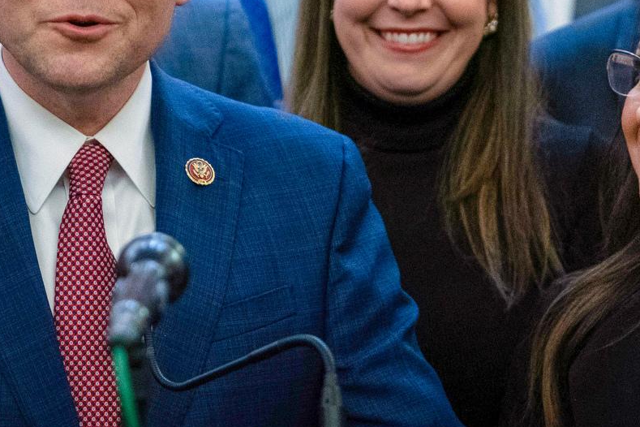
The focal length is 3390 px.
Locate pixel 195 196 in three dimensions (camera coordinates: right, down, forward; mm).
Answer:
(-199, -26, 5388)

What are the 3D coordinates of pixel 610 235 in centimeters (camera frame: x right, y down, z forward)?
(57, 4, 666)

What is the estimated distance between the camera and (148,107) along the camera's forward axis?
559 cm

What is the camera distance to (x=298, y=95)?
734cm

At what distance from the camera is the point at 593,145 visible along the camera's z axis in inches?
281

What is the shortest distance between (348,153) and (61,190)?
1.89 ft

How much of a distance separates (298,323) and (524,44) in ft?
6.71

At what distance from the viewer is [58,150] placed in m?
5.36

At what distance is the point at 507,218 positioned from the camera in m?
6.81

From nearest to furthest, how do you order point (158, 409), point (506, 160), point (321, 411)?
point (321, 411) → point (158, 409) → point (506, 160)

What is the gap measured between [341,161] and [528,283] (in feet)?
3.66

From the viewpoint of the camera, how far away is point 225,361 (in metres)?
5.19

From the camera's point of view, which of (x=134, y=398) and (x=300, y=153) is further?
(x=300, y=153)

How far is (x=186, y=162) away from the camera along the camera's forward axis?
17.8 ft

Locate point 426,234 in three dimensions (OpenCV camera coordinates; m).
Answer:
(0.21, 0.04, 6.85)

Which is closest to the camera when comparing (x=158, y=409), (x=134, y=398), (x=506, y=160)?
(x=134, y=398)

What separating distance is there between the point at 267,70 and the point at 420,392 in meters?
3.04

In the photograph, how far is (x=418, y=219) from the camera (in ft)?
22.6

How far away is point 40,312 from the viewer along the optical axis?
506cm

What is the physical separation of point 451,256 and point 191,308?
1.64m

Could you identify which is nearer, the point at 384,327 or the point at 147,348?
the point at 147,348

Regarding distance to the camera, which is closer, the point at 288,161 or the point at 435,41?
the point at 288,161

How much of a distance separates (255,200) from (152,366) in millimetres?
1348
